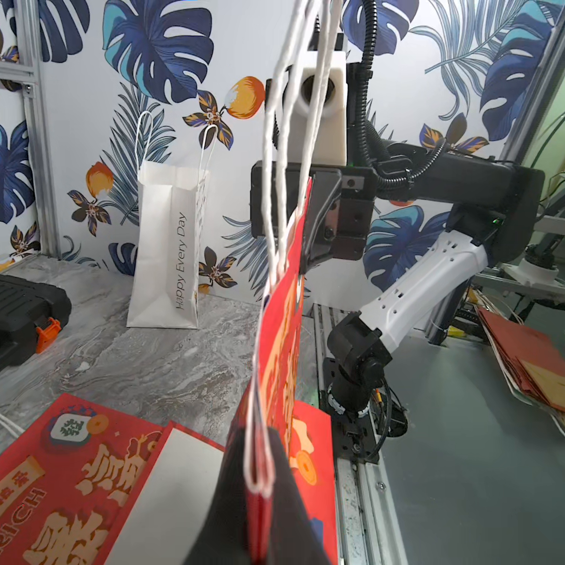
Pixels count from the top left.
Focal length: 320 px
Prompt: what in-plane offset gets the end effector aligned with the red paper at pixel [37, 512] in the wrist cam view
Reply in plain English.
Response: To point right at the red paper at pixel [37, 512], I need to shift 9.2 inches to the left and 11.1 inches down.

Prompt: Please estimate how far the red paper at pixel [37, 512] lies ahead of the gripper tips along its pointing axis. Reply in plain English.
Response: Depth-wise, along the approach, the red paper at pixel [37, 512] lies in front of the fingers by 5.0 inches.

